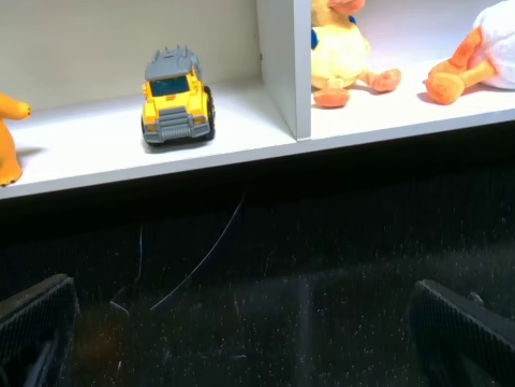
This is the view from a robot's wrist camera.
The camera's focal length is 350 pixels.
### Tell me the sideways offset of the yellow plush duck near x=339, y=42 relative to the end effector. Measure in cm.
right 9.7

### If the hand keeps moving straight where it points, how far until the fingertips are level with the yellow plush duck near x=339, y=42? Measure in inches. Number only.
12.1

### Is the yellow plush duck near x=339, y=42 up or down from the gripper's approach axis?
up

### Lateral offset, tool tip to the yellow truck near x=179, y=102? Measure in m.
left 0.049

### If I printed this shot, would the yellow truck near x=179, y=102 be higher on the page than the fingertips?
yes

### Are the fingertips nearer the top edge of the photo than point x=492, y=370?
yes

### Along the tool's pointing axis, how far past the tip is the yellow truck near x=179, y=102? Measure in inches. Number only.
8.7

